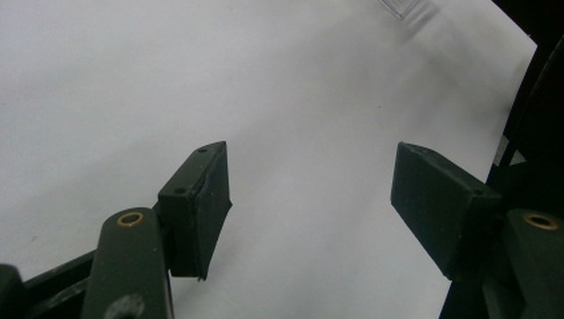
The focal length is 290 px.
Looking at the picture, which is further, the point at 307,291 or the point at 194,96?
the point at 194,96

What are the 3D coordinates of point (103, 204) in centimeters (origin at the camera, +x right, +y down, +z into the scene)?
(-8.4, 2.1, 13.4)

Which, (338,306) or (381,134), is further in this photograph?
(381,134)

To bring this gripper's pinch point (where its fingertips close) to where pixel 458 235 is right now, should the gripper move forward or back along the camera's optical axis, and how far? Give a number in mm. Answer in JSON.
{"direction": "back", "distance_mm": 35}

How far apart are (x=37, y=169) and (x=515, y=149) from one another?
39.5cm

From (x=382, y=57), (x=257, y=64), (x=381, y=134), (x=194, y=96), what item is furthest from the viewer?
(x=382, y=57)

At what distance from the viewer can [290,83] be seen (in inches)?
8.28

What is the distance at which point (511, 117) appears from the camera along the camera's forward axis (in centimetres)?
31.8

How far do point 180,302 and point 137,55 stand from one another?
0.460 ft

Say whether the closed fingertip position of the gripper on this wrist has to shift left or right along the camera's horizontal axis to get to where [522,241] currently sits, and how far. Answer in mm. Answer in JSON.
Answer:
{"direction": "right", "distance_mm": 42}

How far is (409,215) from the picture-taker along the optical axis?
102 millimetres

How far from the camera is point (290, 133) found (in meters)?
0.192

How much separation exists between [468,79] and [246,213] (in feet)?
0.974

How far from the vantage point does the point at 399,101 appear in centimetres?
25.1

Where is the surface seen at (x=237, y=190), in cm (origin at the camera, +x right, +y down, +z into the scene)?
(-2.5, 1.7, 16.2)

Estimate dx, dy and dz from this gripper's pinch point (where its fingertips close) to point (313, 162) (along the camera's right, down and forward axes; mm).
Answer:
(11, 0, 78)

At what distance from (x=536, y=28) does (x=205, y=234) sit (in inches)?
23.58

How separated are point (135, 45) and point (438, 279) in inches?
9.65

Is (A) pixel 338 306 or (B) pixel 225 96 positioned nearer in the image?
(A) pixel 338 306

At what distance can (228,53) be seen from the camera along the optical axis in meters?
0.199

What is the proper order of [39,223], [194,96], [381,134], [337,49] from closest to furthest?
[39,223], [194,96], [381,134], [337,49]

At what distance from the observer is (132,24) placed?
179 millimetres

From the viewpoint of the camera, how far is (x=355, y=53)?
0.834 feet

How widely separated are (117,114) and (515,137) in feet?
1.218

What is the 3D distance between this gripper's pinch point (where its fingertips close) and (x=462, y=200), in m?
0.053

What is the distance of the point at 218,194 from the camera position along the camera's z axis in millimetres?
93

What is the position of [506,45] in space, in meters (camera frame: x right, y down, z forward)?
(0.303, -0.154, 0.387)
